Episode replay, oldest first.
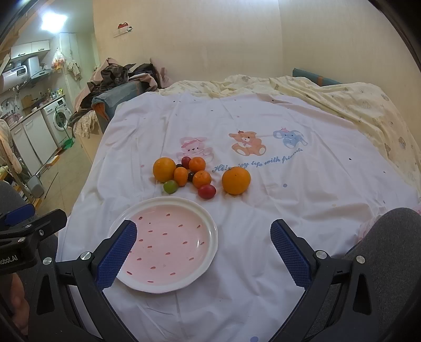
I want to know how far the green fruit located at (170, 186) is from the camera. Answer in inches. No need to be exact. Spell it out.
fourteen inches
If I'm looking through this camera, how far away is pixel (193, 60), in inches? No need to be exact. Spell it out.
fifty-four inches
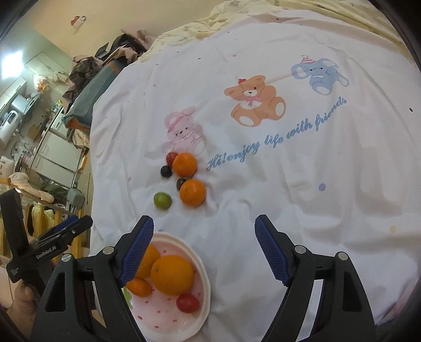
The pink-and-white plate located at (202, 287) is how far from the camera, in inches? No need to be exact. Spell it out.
eight inches
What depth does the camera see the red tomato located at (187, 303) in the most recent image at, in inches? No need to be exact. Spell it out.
seven inches
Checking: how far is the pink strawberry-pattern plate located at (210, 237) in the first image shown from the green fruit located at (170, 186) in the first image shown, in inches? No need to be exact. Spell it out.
six inches
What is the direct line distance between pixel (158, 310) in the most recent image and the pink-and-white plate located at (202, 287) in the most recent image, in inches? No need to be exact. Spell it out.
four inches
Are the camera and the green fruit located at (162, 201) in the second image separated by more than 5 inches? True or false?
true
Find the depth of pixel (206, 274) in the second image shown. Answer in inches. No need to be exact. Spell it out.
seven inches
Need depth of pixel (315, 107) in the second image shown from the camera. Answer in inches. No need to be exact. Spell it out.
eight inches
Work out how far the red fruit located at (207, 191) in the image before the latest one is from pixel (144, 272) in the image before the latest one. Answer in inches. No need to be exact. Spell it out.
eight inches
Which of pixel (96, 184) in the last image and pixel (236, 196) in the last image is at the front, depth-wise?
pixel (236, 196) in the last image
